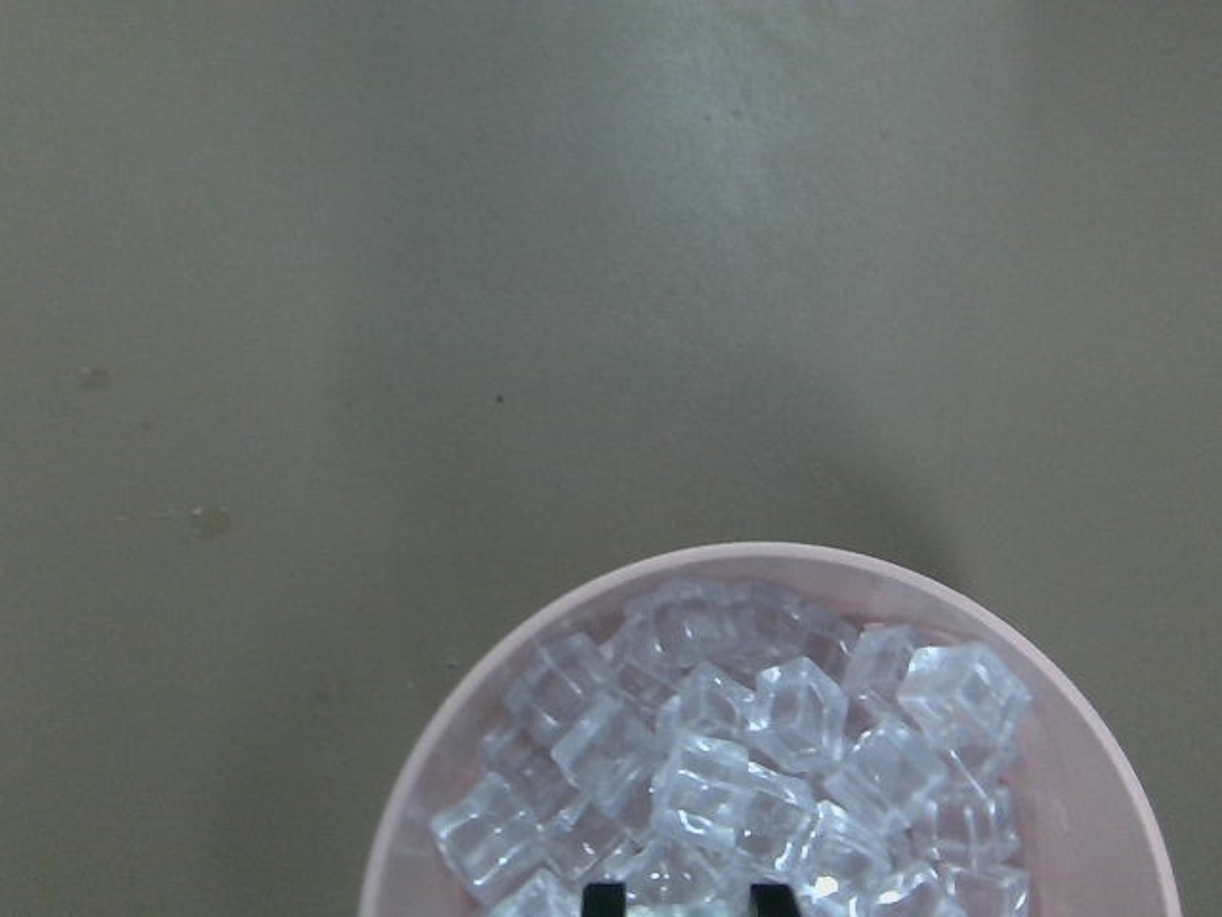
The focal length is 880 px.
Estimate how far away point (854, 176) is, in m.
0.330
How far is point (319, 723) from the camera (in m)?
0.312
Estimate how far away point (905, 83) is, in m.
0.333
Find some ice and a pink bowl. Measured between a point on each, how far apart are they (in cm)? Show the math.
Ice: at (799, 707), depth: about 25.5 cm
Pink bowl: at (1096, 860), depth: about 23.5 cm
Gap in the image plane: about 8.4 cm
Depth gap = 25.5 - 23.5 = 2.0 cm
Distance = sqrt(gap in the image plane^2 + depth gap^2) = sqrt(8.4^2 + 2.0^2) = 8.6 cm
